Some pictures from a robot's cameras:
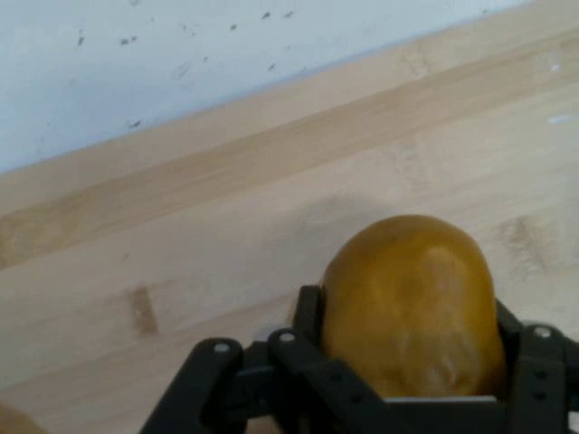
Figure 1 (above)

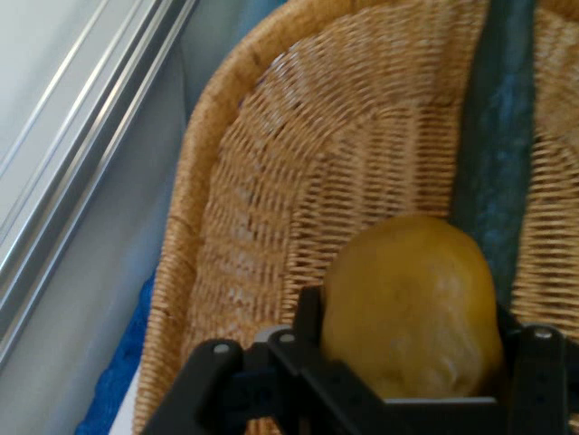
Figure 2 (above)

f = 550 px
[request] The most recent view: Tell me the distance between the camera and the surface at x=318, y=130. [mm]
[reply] 345
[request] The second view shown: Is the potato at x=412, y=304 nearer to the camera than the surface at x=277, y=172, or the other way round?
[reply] potato at x=412, y=304
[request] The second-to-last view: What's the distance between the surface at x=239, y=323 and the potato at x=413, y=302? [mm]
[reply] 91
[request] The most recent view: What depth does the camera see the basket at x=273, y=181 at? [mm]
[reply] 328
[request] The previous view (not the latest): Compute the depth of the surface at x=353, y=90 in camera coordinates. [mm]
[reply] 248
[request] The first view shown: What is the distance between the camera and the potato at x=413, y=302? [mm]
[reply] 144
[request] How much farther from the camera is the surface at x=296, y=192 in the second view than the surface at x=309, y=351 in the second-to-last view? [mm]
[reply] 204
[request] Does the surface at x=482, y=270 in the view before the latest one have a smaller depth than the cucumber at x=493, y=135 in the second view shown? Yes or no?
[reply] yes
